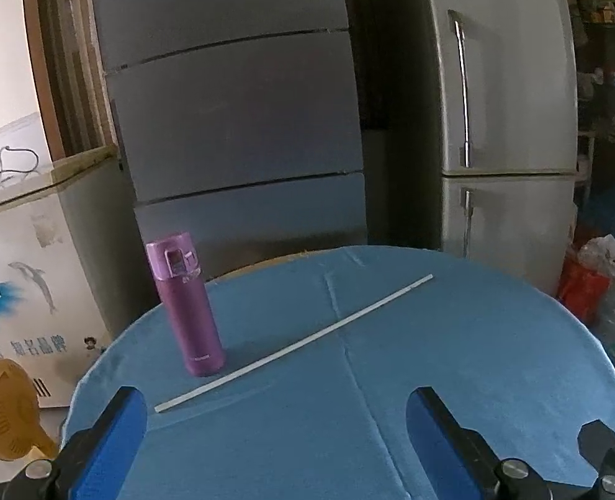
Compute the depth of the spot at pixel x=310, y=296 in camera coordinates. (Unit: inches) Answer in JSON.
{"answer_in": 28.0}
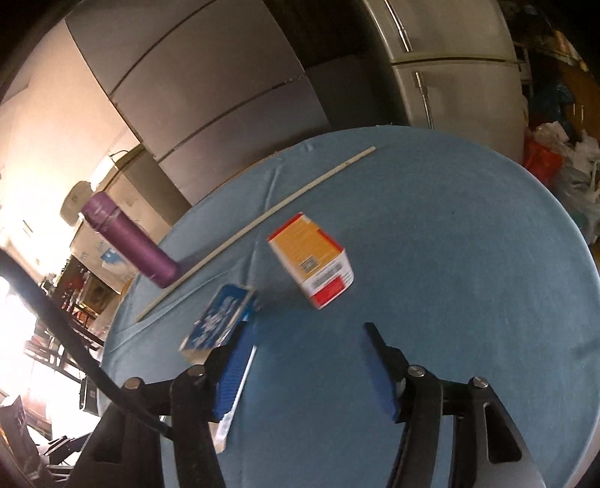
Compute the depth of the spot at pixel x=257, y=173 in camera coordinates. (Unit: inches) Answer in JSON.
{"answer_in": 20.0}
